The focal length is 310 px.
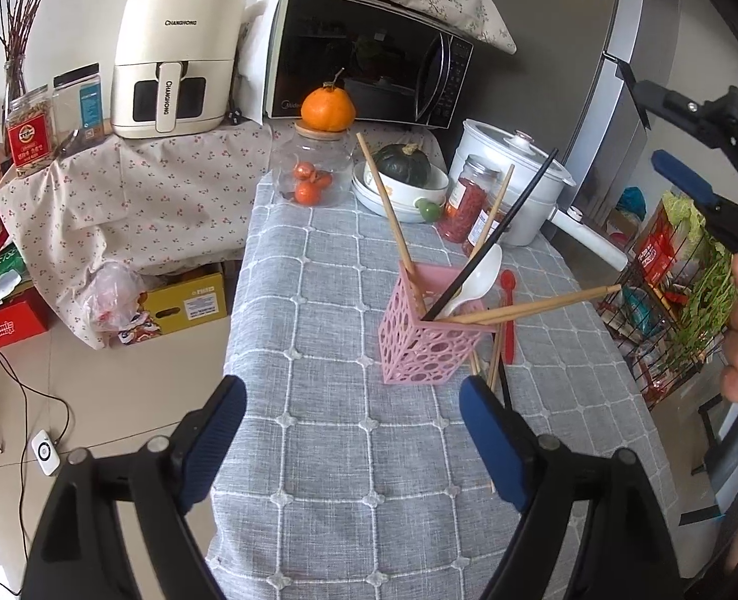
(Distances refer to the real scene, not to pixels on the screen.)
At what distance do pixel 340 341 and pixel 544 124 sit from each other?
739mm

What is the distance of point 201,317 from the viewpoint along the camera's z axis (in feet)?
2.014

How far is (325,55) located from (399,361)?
0.492 metres

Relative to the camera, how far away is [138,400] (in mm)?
469

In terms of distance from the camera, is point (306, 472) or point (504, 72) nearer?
point (306, 472)

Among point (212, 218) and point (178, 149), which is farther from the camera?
point (212, 218)

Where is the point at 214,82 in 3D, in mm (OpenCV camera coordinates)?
(-258, -373, 384)

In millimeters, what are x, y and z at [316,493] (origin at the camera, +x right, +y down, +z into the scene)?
(-38, 150, 205)

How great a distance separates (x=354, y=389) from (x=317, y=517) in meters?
0.125

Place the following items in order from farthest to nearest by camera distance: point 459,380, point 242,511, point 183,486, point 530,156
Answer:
point 530,156, point 459,380, point 242,511, point 183,486

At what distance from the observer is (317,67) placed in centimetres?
41.2

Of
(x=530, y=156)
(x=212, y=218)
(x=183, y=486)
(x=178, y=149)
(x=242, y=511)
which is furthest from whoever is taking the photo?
(x=212, y=218)

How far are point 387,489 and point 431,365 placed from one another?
11.9 cm

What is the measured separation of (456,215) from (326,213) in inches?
8.26

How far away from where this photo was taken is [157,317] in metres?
0.540

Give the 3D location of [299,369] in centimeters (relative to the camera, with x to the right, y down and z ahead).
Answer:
(-6.5, 6.5, 28.3)

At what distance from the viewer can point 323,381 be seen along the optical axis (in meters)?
0.281

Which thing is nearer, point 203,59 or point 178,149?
point 203,59

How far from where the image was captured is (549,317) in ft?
1.432

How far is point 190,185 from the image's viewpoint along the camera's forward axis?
1.539ft

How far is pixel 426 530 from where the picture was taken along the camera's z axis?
0.197 m

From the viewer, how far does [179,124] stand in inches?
15.37

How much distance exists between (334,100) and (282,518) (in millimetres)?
481
